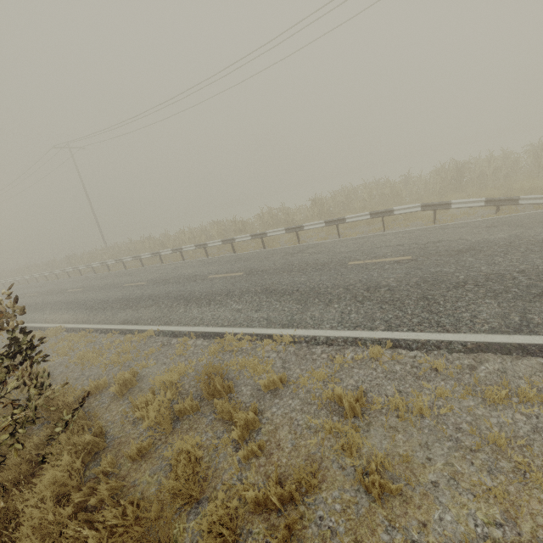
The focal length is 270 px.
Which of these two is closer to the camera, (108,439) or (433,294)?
(108,439)

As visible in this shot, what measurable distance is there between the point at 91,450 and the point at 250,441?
2.71 meters

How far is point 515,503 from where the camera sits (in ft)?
8.16

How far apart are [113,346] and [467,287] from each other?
926 centimetres

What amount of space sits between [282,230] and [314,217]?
14.7ft

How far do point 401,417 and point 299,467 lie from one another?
1.44m

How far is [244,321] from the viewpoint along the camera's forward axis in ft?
22.7

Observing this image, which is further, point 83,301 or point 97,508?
point 83,301

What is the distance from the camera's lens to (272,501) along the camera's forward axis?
291 centimetres

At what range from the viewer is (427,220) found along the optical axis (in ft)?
39.0

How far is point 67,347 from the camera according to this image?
8734mm

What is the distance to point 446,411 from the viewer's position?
3459 mm

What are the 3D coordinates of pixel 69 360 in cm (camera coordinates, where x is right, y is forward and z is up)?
(-580, 779, -254)

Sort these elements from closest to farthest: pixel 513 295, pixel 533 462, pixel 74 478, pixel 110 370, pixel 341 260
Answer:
pixel 533 462
pixel 74 478
pixel 513 295
pixel 110 370
pixel 341 260

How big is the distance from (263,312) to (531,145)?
779 inches

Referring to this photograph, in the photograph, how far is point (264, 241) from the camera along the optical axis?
1603 cm

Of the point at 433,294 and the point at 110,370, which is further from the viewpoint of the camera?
the point at 110,370

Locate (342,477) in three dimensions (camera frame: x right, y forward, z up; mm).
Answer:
(803, 3076, -2331)

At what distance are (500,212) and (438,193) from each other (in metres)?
5.28

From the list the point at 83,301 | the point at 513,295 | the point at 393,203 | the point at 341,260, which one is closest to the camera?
the point at 513,295

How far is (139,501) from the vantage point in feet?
10.9

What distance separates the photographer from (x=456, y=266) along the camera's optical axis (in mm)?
6492

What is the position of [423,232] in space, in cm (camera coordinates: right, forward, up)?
(542, 966, 137)
